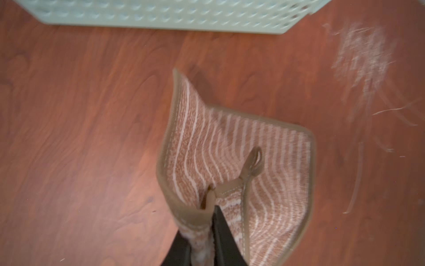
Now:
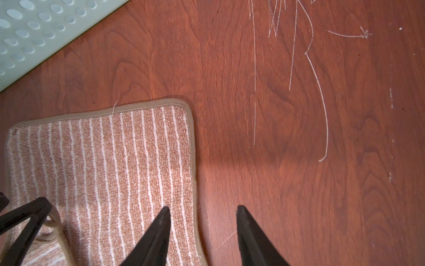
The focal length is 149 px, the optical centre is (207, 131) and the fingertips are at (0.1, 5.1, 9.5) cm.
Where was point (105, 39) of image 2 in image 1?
[249, 48]
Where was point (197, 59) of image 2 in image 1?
[304, 108]
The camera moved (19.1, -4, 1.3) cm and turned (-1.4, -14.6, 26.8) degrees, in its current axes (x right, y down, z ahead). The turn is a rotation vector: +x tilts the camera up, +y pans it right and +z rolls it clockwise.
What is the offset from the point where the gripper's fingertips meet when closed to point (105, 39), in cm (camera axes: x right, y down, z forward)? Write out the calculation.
Match in image 1: (249, 48)
Lens distortion: small
With the camera's turn undone = (249, 48) rotated by (1.4, 14.6, -26.8) degrees = (244, 17)
Disparity in x = 244 - 105 = 139 px
Pixels from centre = 244 - 207 = 37 px
Depth = (focal length × move right - pixels from centre × move ahead) / disparity = (149 × 19.1 - 37 × 1.3) / 139 = (2845.9 - 48.1) / 139 = 2797.8 / 139 = 20.1 cm
Right of the camera ≈ -13.8 cm
Down from the camera ≈ -11.7 cm
Offset = (right, down, depth) - fingertips = (-13.8, -11.7, 20.1) - (0.1, 5.1, 9.5) = (-13.9, -16.8, 10.6) cm
Between the fingers? no
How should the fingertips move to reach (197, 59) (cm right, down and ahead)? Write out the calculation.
Match in image 1: (304, 108)
Lens distortion: small
With the camera's turn undone = (304, 108) rotated by (1.4, 14.6, -26.8) degrees = (341, 38)
Disparity in x = 341 - 197 = 144 px
Pixels from centre = 341 - 207 = 134 px
Depth = (focal length × move right - pixels from centre × move ahead) / disparity = (149 × 19.1 - 134 × 1.3) / 144 = (2845.9 - 174.2) / 144 = 2671.7 / 144 = 18.6 cm
Right of the camera ≈ -1.2 cm
Down from the camera ≈ -8.4 cm
Offset = (right, down, depth) - fingertips = (-1.2, -8.4, 18.6) - (0.1, 5.1, 9.5) = (-1.3, -13.5, 9.1) cm
Between the fingers? no
